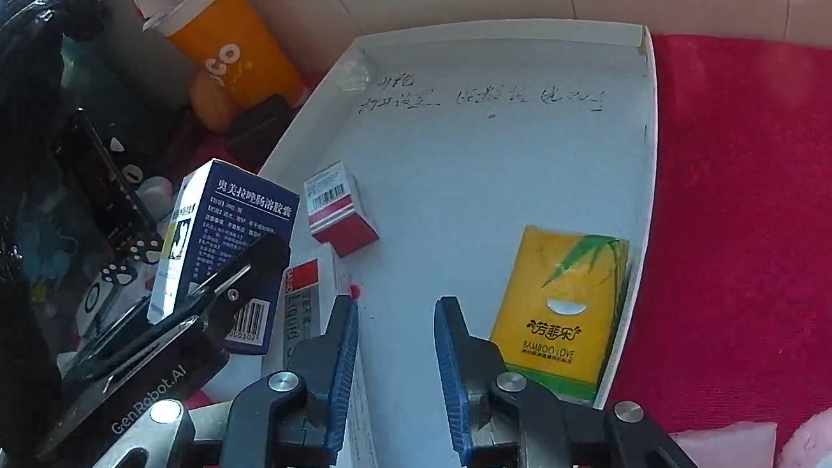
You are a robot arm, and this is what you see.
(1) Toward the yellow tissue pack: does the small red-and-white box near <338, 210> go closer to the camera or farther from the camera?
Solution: closer
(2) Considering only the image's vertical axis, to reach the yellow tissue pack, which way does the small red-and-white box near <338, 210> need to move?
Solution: down
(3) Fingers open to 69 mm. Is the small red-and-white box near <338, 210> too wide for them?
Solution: no
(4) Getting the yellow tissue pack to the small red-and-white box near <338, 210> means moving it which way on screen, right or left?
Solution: left
